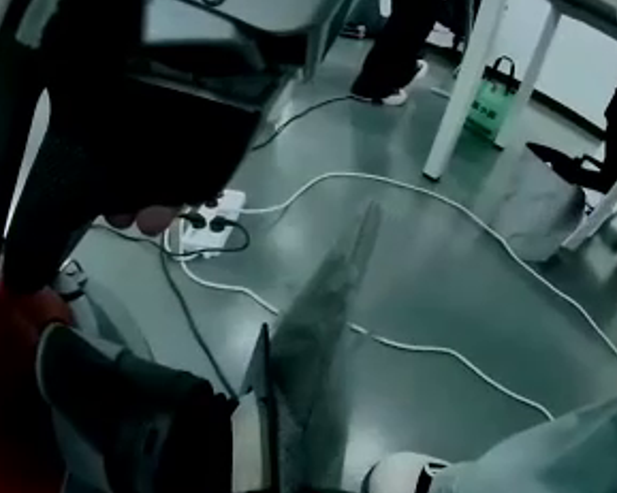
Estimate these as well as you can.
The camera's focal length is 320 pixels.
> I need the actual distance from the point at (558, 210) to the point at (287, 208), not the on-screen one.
0.744 m
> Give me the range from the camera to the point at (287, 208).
0.910 m
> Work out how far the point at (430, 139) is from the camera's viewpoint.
1.456 m
